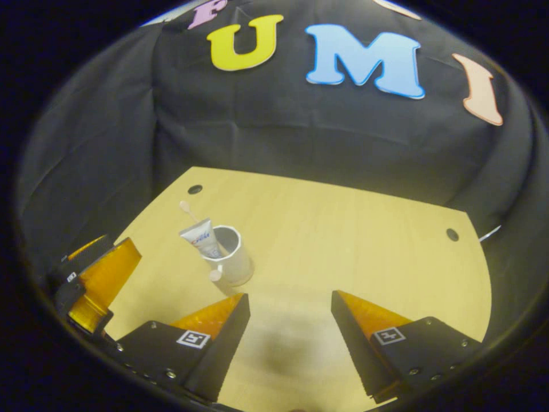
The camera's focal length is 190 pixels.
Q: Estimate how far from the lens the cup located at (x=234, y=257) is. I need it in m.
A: Relative to the camera, the cup located at (x=234, y=257) sits at a depth of 0.274 metres.
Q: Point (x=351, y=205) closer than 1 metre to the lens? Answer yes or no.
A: yes
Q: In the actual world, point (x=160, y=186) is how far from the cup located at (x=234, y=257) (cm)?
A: As the crow flies, point (x=160, y=186) to the cup located at (x=234, y=257) is 105.2 centimetres.
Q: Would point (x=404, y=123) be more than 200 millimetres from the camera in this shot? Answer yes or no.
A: yes
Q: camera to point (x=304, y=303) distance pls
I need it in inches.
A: Point (x=304, y=303) lies at roughly 11.6 inches from the camera.
